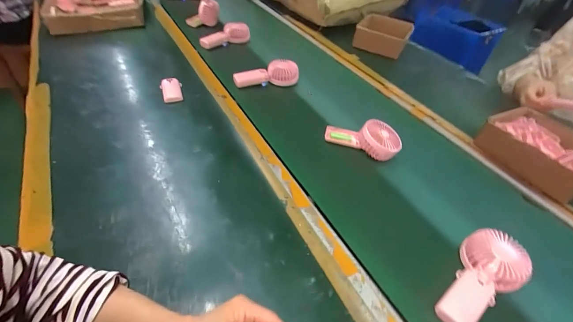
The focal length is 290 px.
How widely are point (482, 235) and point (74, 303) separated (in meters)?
0.560

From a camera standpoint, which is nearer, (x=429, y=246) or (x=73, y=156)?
(x=429, y=246)

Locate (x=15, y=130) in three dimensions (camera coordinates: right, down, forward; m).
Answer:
(-1.501, -0.170, 1.604)

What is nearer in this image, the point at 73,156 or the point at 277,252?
the point at 277,252

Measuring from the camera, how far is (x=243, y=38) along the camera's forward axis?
1008mm

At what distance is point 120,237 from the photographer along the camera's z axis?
17.59 inches

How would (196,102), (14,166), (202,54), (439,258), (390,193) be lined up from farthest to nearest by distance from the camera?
(14,166) > (202,54) > (196,102) > (390,193) > (439,258)

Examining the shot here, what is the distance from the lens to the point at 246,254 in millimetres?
443

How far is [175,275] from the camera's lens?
0.416m

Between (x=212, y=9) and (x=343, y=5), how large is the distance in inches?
19.33

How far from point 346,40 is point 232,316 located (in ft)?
3.626

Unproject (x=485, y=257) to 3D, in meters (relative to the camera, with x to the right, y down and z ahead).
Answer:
(0.297, 0.145, 0.432)

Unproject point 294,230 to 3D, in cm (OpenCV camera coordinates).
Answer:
(1.3, 11.2, 47.1)

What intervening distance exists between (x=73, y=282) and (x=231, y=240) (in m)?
0.203

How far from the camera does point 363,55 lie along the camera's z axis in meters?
1.007

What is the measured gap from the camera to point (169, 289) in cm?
40.3

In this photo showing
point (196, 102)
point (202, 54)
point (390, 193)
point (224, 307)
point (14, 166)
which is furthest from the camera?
point (14, 166)

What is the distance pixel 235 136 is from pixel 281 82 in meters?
0.272

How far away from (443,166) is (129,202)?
73.4 centimetres

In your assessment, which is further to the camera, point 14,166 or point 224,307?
point 14,166

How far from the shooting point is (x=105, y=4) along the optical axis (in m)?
1.181

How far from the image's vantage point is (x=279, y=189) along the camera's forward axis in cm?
52.9

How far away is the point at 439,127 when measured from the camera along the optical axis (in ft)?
2.452
